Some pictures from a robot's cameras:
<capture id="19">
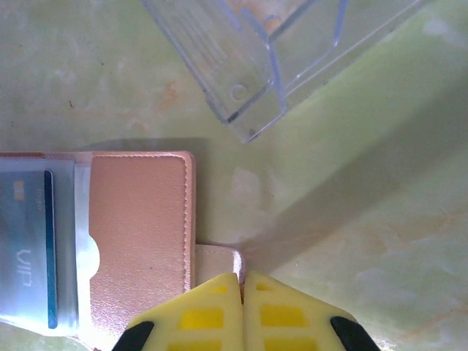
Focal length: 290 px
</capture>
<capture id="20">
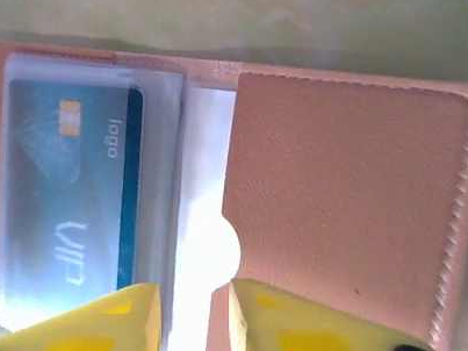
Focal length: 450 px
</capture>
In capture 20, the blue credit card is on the left.
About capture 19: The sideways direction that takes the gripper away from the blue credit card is right.
